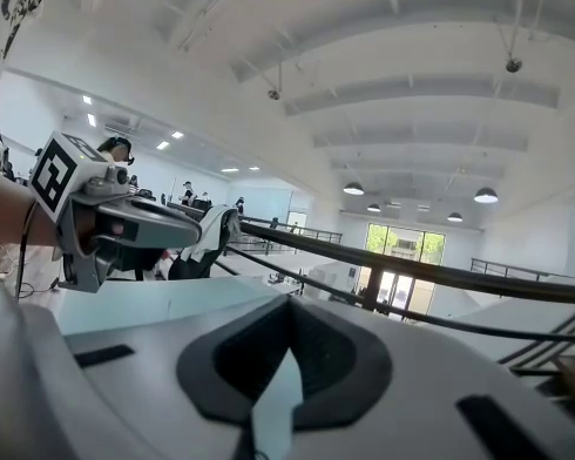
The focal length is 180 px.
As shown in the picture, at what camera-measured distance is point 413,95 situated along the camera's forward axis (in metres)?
2.33

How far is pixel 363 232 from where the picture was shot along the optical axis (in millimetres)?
6476

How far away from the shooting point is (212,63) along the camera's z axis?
2.33 meters

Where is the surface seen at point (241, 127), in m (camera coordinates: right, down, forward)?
(-0.984, -2.113, 3.249)

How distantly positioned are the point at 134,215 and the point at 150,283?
0.67 metres

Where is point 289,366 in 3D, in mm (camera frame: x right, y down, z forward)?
(2, 343, 391)

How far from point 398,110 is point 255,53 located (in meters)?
3.27

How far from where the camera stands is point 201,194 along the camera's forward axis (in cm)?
559.4

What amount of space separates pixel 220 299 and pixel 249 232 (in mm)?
695

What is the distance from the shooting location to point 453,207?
4.89 m

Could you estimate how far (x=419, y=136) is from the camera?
3.53m

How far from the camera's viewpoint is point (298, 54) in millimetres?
1980

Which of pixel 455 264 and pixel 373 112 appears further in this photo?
pixel 455 264

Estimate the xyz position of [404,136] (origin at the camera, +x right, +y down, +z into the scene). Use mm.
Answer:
(3111, -2421, 3749)

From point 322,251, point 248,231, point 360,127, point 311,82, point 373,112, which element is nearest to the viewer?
point 322,251

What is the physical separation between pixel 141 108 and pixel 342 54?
3346 mm

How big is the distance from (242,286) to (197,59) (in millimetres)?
3775

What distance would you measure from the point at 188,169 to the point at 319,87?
15.646 ft

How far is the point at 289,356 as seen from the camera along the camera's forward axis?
431 millimetres

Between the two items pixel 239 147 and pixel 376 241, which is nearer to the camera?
pixel 239 147

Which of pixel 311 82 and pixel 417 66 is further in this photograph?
pixel 311 82

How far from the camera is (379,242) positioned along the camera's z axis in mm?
6198

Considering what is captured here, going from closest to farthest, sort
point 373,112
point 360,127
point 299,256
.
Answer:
point 373,112 < point 360,127 < point 299,256
